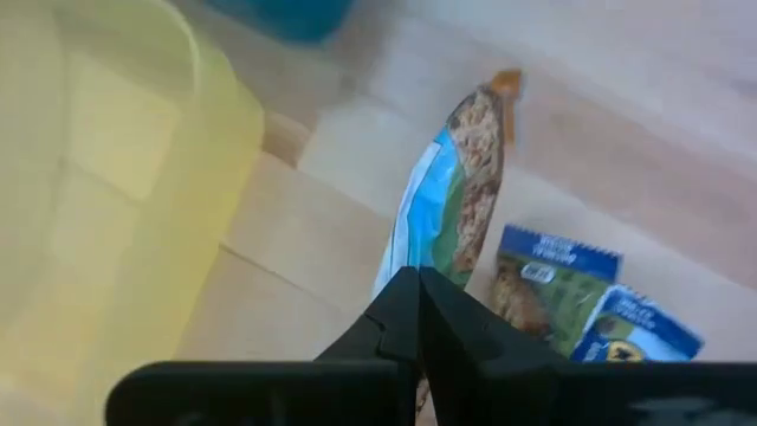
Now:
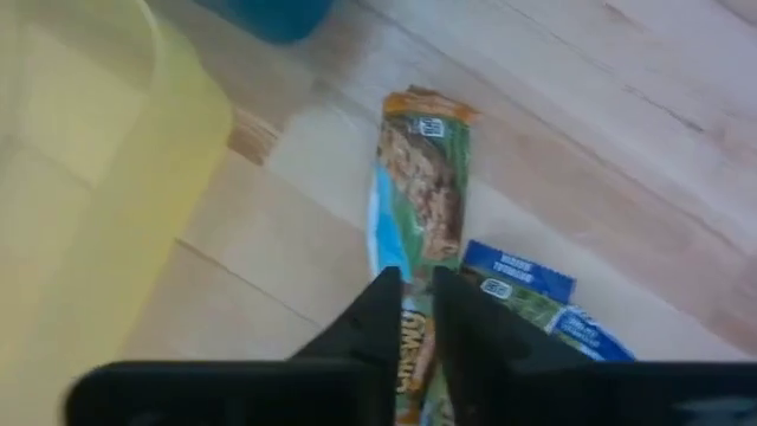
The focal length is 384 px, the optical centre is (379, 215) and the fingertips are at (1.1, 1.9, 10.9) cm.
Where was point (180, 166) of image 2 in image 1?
[218, 173]
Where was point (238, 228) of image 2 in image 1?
[276, 230]
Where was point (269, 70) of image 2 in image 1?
[293, 71]
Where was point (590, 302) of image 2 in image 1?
[642, 279]
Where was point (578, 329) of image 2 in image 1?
[630, 310]
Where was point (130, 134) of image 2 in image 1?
[170, 147]
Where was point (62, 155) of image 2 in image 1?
[108, 173]
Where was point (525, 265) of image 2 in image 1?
[566, 247]
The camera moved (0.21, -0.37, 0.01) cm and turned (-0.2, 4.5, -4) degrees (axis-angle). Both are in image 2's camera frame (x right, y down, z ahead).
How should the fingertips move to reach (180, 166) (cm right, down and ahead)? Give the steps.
In image 1: (218, 173)
Lens distortion: small
With the camera's turn undone = (218, 173) rotated by (0.2, -4.5, 4) degrees = (185, 157)
Disparity in y = 157 - 166 = -9 px, too small to triangulate
Depth ~ 16.0 cm
Right of the camera = (x - centre x) * depth / focal length = (180 - 379) * 16.0 / 384 = -8.3 cm
Down from the camera = (y - centre y) * depth / focal length = (166 - 215) * 16.0 / 384 = -2.0 cm
Offset = (right, down, depth) - fingertips = (-8.3, -2.0, 16.0) - (1.1, 1.9, 10.9) = (-9.4, -3.9, 5.1) cm
Between the fingers? no
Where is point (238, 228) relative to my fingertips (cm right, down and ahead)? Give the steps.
In image 1: (276, 230)
Lens distortion: small
With the camera's turn undone = (276, 230) rotated by (0.2, -4.5, 4) degrees = (242, 221)
Disparity in y = 221 - 228 = -7 px, too small to triangulate
Depth ~ 16.2 cm
Right of the camera = (x - centre x) * depth / focal length = (238 - 379) * 16.2 / 384 = -5.9 cm
Down from the camera = (y - centre y) * depth / focal length = (228 - 215) * 16.2 / 384 = 0.5 cm
Offset = (right, down, depth) - fingertips = (-5.9, 0.5, 16.2) - (1.1, 1.9, 10.9) = (-7.0, -1.4, 5.3) cm
Between the fingers? no
